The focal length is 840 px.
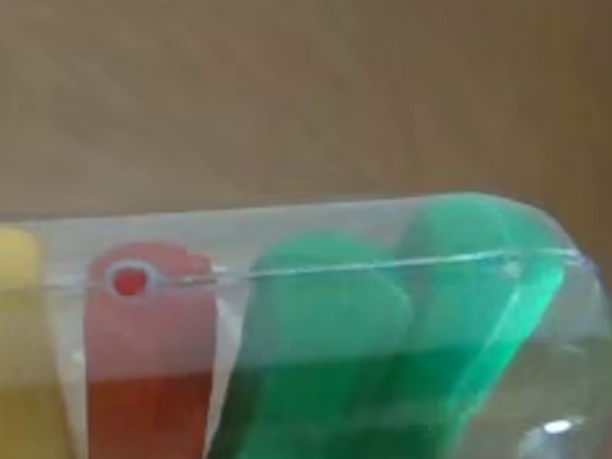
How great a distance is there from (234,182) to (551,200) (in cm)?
15.0

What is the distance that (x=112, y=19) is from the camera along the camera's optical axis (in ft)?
0.97

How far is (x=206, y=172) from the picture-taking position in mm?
318

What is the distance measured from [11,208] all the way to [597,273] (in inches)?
10.31

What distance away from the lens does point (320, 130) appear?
0.34 m

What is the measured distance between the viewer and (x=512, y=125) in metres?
0.38

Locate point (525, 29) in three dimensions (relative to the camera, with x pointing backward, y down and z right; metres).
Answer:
(-0.378, -0.085, 0.090)

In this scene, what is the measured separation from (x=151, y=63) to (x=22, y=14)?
0.05m

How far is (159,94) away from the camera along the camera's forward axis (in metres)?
0.31

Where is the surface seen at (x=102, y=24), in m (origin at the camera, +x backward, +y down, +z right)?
(-0.293, -0.074, -0.073)

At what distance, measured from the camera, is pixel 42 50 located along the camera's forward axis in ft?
0.93

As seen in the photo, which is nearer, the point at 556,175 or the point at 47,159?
the point at 47,159

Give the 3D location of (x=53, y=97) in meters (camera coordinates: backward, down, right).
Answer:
(-0.288, -0.047, -0.090)

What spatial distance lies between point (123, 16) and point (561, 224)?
0.22 meters

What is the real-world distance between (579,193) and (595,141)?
0.078ft

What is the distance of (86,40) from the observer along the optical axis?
291 millimetres

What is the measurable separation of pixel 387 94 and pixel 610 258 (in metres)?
0.14

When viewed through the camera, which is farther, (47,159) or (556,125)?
(556,125)

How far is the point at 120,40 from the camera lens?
0.974 ft

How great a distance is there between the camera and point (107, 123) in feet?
0.98
